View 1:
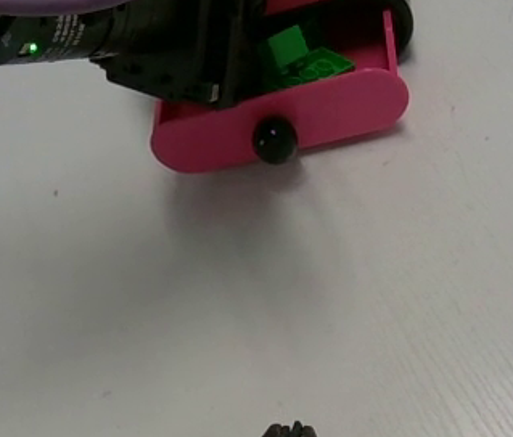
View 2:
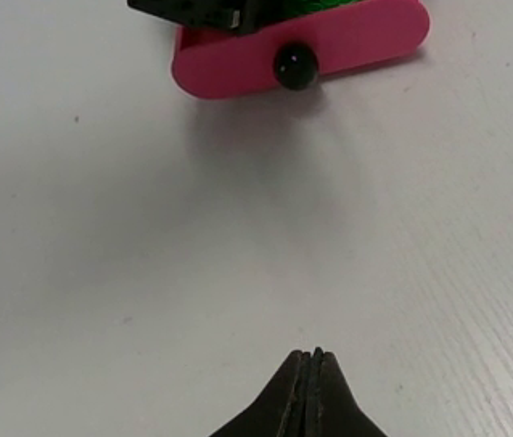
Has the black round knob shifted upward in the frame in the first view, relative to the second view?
no
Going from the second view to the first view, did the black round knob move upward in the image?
no
